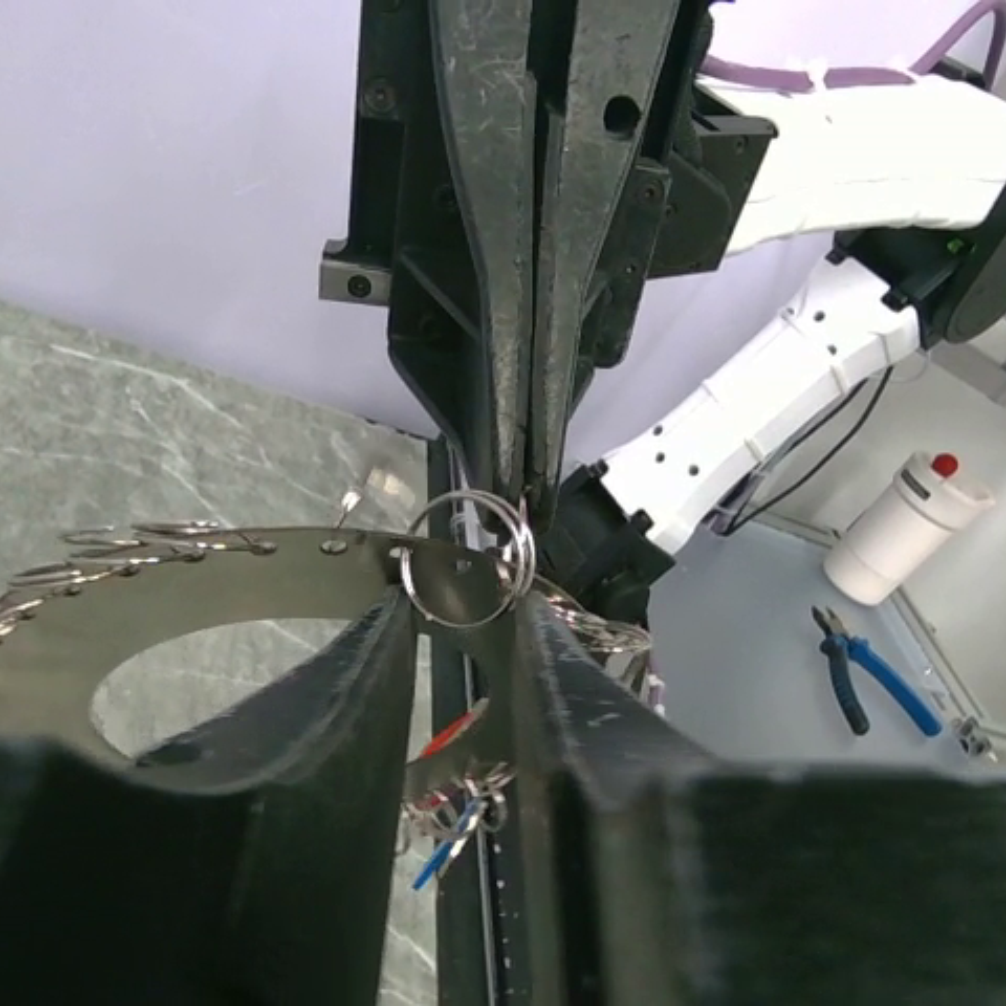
Q1. Let me know the depth of the white roll. Report lengths in metres.
A1. 0.812 m from the camera.

Q2. Hey, how wide's the white roll, in metres?
A2. 0.076 m, roughly.

Q3. The white roll — real length, in metres?
A3. About 0.169 m.

